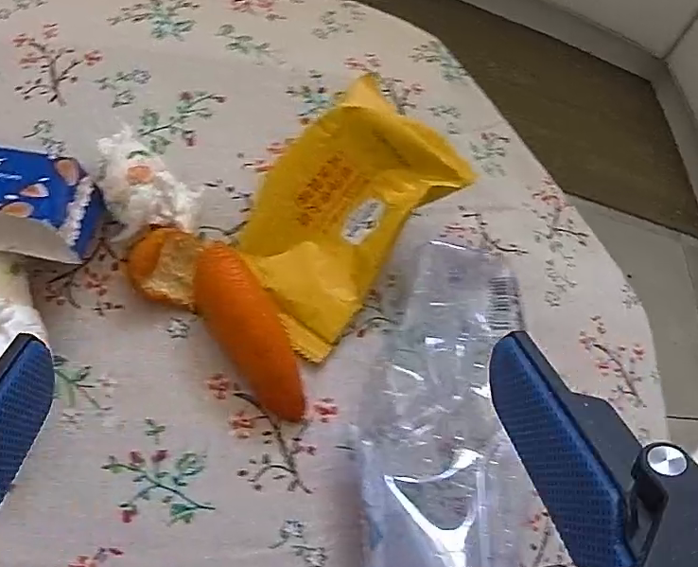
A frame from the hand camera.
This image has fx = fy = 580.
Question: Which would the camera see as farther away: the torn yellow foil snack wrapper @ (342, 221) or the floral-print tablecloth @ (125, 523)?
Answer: torn yellow foil snack wrapper

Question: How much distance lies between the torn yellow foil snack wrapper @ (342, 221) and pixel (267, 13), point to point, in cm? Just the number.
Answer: 16.6

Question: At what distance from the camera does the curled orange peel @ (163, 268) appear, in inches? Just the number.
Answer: 9.5

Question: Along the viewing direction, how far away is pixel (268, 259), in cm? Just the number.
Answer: 26.3

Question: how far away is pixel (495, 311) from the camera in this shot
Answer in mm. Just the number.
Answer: 258

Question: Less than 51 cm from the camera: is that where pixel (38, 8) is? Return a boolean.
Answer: true

